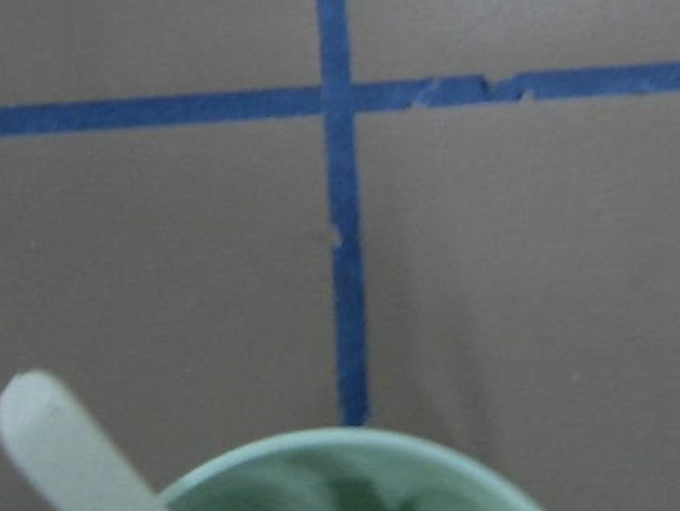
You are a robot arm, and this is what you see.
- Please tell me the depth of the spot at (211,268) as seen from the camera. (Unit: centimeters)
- 24.3 cm
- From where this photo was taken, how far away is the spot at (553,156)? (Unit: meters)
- 0.245 m
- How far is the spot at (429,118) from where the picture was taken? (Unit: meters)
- 0.246 m
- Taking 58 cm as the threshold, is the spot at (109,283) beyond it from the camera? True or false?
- false
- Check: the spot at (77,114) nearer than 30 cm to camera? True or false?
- true
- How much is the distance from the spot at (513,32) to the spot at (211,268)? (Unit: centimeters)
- 12.4 cm
